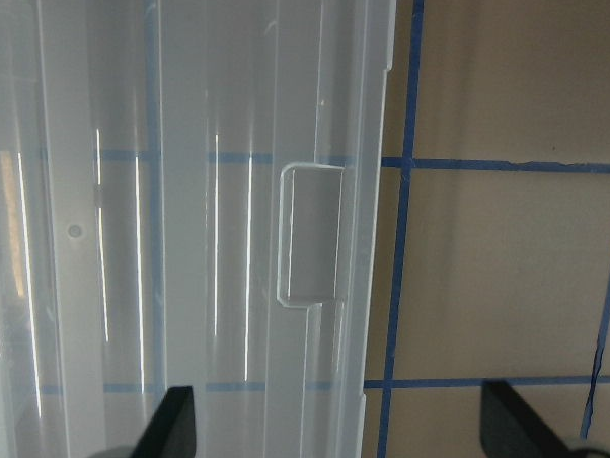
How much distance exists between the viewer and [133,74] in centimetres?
41.9

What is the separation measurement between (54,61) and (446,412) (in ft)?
1.737

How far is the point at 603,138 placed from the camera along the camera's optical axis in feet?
1.558

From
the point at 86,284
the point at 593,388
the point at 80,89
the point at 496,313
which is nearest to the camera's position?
the point at 80,89

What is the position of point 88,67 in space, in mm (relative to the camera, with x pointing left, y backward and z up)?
(191, -413, 143)

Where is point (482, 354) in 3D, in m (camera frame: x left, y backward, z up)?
(-0.194, -0.517, -0.136)

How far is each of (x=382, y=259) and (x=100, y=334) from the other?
0.290 meters

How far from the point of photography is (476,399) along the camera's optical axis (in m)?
0.529

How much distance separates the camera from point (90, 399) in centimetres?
46.6

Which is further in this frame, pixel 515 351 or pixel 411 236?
pixel 515 351

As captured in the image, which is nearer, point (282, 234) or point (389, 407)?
point (282, 234)

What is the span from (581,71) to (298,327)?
37.4cm

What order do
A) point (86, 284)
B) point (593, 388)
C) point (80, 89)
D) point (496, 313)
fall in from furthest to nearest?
point (593, 388) > point (496, 313) > point (86, 284) > point (80, 89)

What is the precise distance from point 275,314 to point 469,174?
239 mm

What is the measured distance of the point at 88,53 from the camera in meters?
0.411

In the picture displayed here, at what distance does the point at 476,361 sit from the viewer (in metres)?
0.518

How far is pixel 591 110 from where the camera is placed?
46.7 cm

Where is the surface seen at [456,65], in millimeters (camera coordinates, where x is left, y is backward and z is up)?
(-143, -444, 154)

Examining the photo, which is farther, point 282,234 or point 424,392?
point 424,392

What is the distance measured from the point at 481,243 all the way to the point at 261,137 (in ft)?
0.816

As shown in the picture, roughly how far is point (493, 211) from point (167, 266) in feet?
1.086

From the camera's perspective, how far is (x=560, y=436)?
552mm

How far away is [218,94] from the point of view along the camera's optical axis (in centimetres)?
43.0
